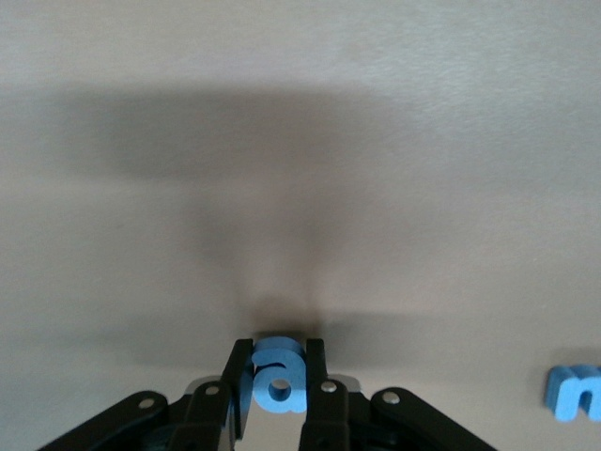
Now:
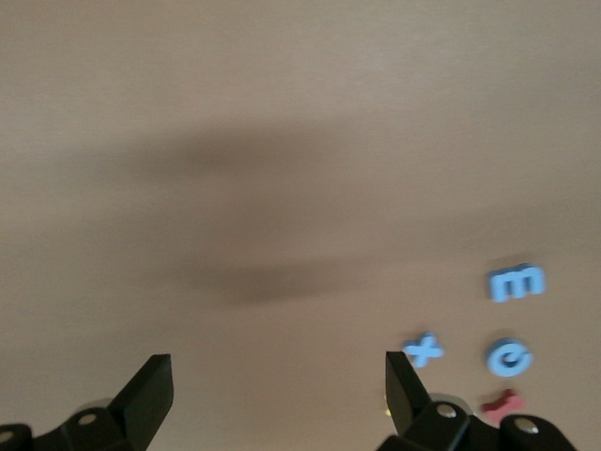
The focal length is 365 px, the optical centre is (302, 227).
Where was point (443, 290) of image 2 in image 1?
[471, 381]
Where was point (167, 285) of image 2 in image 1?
[0, 290]
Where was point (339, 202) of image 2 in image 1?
[325, 202]
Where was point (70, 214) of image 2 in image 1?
out of view
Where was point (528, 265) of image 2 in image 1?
out of view
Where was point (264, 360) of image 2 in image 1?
hidden
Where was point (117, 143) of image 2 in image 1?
out of view
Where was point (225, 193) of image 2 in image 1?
[117, 145]
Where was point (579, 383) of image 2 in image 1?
out of view
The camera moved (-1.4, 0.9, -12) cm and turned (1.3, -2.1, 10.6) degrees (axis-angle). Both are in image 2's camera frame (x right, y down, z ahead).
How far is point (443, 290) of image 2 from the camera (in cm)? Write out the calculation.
In image 1: (471, 381)
Lens distortion: small
Corrected for the turn = (471, 381) rotated by (-1.3, 2.1, -10.6) degrees = (516, 358)
Parallax in x = 516 − 443 = 73 px
Pixels from centre = 516 − 302 = 214 px
Depth = (focal length × move right − pixels from centre × move ahead) / parallax = (365 × (-1.4) − 214 × (-12)) / 73 = (-511 − (-2568)) / 73 = 2057 / 73 = 28.2 cm
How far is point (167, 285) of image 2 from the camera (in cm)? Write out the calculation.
In image 1: (0, 290)
Lens distortion: small
Corrected for the turn = (0, 290) rotated by (-1.3, 2.1, -10.6) degrees = (37, 349)
Parallax in x = 37 − 167 = -130 px
Pixels from centre = 37 − 302 = -265 px
Depth = (focal length × move right − pixels from centre × move ahead) / parallax = (365 × (-1.4) − (-265) × (-12)) / (-130) = (-511 − 3180) / (-130) = -3691 / (-130) = 28.4 cm
